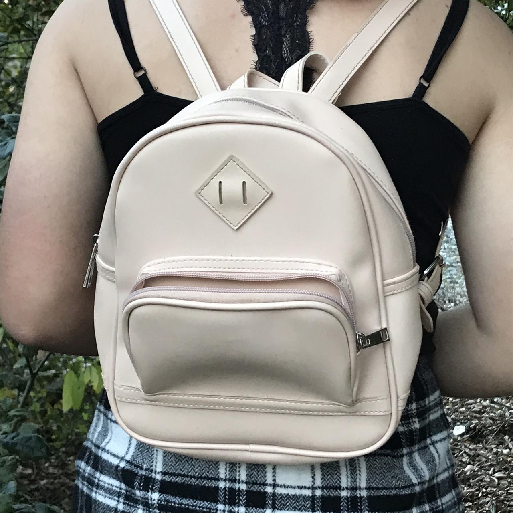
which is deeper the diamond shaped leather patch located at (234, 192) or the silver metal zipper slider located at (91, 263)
My answer is the silver metal zipper slider.
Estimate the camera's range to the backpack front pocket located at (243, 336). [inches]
Estimated at 25.9 inches.
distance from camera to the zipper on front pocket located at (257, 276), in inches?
Estimated at 25.9 inches.
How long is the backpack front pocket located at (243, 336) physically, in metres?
around 0.172 metres
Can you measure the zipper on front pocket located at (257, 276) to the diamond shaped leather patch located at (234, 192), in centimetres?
It's about 6.3 centimetres.
